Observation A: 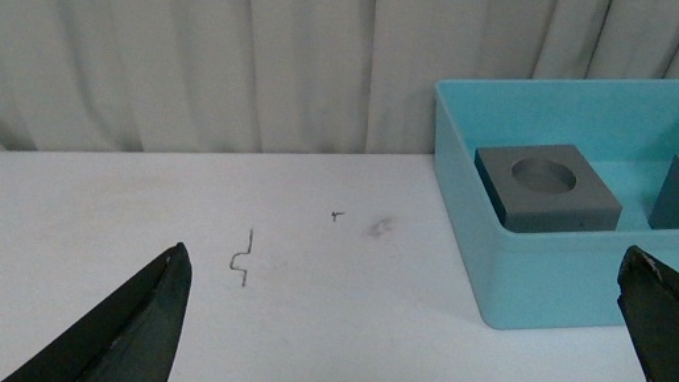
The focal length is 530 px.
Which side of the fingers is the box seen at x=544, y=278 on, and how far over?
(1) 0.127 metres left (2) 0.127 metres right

(2) 0.127 metres right

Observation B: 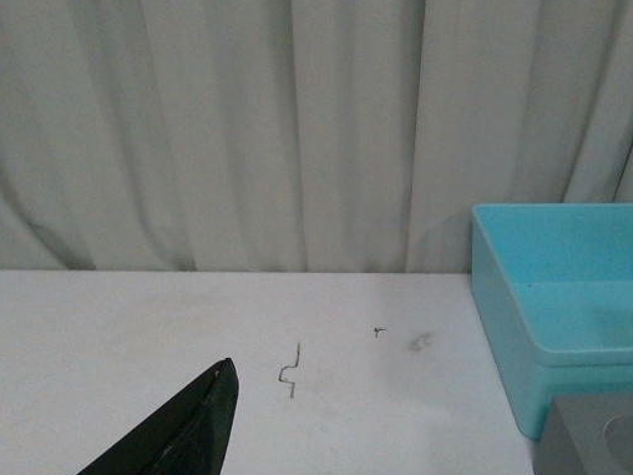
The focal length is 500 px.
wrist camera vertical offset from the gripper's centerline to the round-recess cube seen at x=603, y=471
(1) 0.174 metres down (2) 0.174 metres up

(1) 0.174 metres down

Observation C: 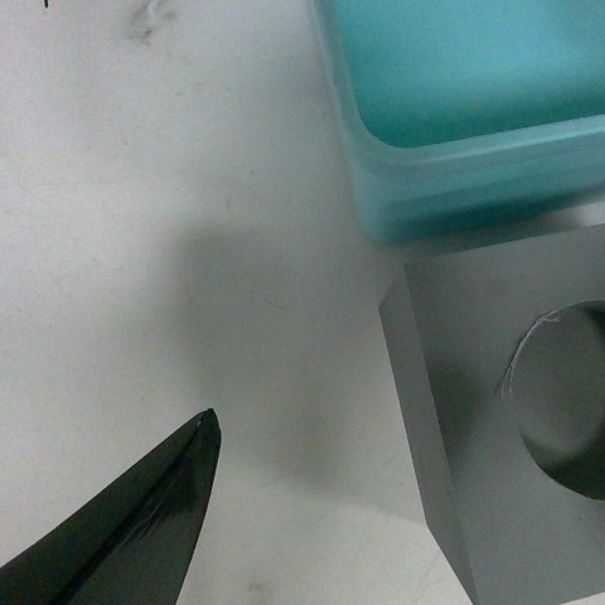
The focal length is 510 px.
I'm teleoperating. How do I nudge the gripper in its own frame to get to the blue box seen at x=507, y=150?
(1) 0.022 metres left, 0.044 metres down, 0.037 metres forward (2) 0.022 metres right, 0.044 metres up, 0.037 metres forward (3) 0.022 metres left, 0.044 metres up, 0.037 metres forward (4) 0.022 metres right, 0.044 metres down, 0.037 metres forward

(2) 0.022 metres right, 0.044 metres up, 0.037 metres forward

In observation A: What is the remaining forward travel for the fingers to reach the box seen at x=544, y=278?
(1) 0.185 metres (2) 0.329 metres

(1) 0.185 metres

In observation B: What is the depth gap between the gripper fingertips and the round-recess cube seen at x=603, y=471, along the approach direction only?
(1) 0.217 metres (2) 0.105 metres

(2) 0.105 metres

